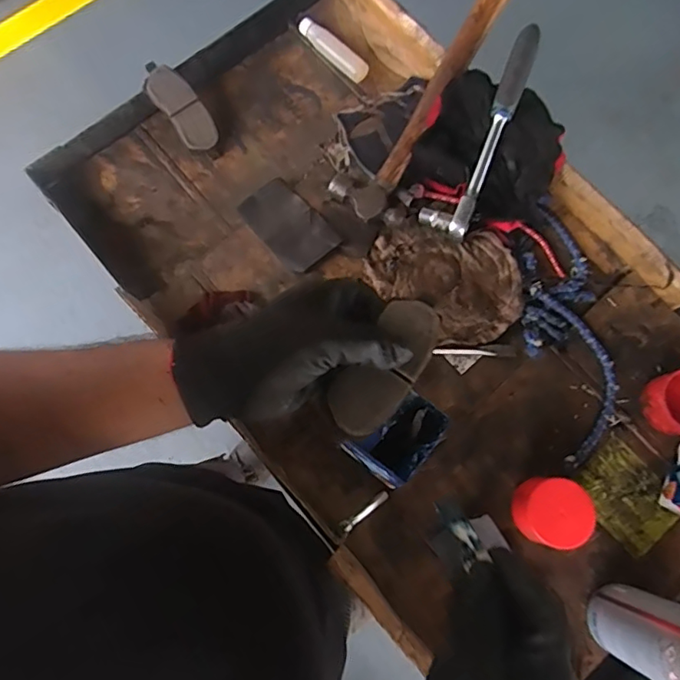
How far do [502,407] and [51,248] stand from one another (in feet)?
4.79

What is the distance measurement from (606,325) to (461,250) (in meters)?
0.18

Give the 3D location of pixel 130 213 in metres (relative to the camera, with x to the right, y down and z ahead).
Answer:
(-0.247, -0.149, 0.638)

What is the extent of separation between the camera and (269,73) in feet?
2.28

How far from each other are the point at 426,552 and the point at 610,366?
0.932ft

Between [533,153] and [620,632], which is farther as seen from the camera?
[533,153]

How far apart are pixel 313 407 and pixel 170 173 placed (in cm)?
34.3

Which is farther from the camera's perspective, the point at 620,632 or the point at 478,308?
the point at 478,308

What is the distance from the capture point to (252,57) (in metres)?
0.70

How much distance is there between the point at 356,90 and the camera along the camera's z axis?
0.70 meters

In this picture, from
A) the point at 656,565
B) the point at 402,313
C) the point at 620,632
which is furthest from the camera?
the point at 656,565

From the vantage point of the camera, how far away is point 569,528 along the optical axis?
509 mm

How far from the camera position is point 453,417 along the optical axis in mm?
583

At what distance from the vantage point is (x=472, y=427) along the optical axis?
22.89 inches

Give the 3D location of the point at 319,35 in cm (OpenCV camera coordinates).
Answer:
(-2.6, -39.3, 69.8)

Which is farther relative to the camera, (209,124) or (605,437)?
(209,124)

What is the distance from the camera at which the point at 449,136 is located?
2.089 feet

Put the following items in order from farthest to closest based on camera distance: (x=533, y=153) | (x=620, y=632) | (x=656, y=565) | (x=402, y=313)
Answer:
(x=533, y=153), (x=656, y=565), (x=620, y=632), (x=402, y=313)

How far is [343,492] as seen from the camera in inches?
21.57

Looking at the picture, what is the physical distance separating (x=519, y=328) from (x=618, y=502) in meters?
0.21

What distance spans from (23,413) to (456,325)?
428 mm

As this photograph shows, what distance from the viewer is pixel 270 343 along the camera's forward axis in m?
0.33

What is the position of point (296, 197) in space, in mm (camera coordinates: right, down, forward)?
(-52, -169, 642)
